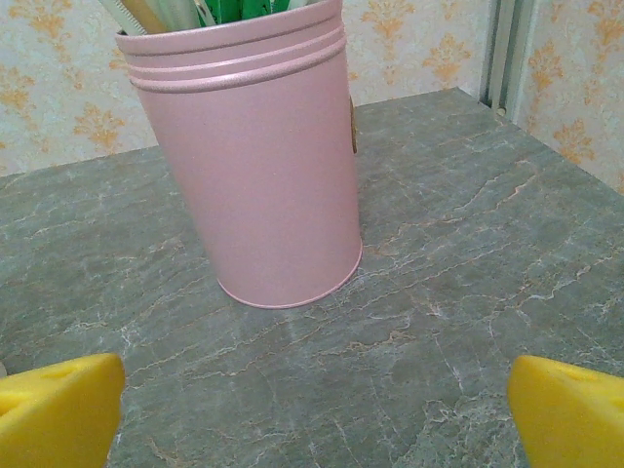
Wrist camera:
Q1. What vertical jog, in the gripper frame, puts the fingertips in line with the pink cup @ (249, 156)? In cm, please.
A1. It's 2.7 centimeters up.

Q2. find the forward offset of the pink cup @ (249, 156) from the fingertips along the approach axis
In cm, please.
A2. Something like 10.2 centimeters.

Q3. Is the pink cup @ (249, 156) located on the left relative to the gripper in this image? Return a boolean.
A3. True

